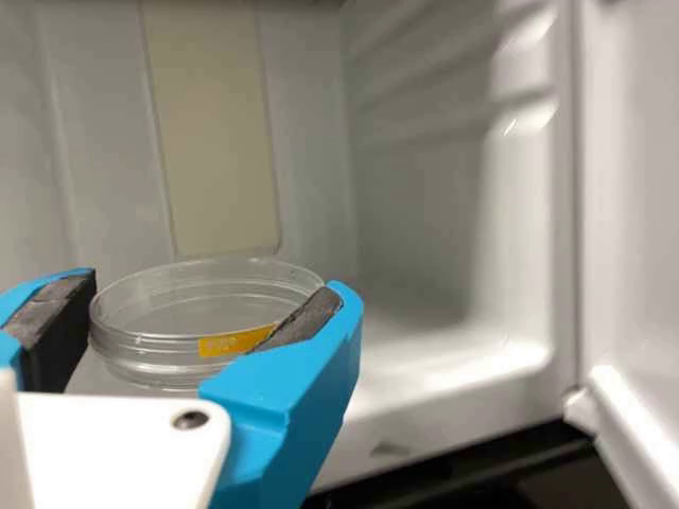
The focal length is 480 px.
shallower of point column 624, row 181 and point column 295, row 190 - Point column 624, row 181.
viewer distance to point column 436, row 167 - 323 millimetres.
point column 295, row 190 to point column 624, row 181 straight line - 263 millimetres.
